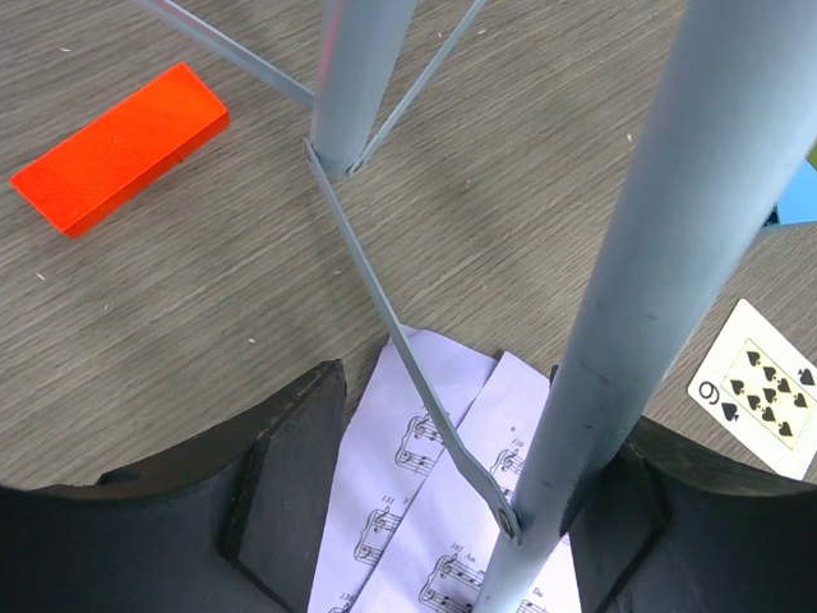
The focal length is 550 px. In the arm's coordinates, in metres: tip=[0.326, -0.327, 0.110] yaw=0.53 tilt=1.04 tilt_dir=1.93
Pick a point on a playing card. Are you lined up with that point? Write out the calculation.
Playing card: pixel (760, 388)
Going straight down, the gripper lands at: (442, 375)
Offset right in the picture ≈ 0.202 m
Offset up in the picture ≈ -0.004 m
Picture right, in the arm's axes = (cos(yaw), sin(yaw)) = (cos(0.53), sin(0.53)) = (0.863, 0.506)
Picture up, in the arm's axes = (-sin(yaw), cos(yaw)) = (-0.506, 0.863)
Move = offset right · picture right + offset up · picture up = 0.202 · (0.863, 0.506) + (-0.004) · (-0.506, 0.863) = (0.176, 0.099) m
Target = tip + move = (0.326, -0.327) + (0.176, 0.099) = (0.502, -0.228) m
Distance to move = √(0.176² + 0.099²) = 0.202 m
Lined up (within 0.02 m)? 0.202 ≥ 0.02, so no
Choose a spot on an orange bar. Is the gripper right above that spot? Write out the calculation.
Orange bar: pixel (141, 139)
Going straight down, the gripper lands at: (442, 375)
Offset right in the picture ≈ -0.098 m
Offset up in the picture ≈ 0.089 m
Picture right, in the arm's axes = (cos(yaw), sin(yaw)) = (cos(0.53), sin(0.53)) = (0.863, 0.506)
Picture up, in the arm's axes = (-sin(yaw), cos(yaw)) = (-0.506, 0.863)
Move = offset right · picture right + offset up · picture up = -0.098 · (0.863, 0.506) + 0.089 · (-0.506, 0.863) = (-0.130, 0.027) m
Target = tip + move = (0.326, -0.327) + (-0.130, 0.027) = (0.196, -0.300) m
Distance to move = √((-0.130)² + 0.027²) = 0.133 m
Lined up (within 0.02 m)? 0.133 ≥ 0.02, so no
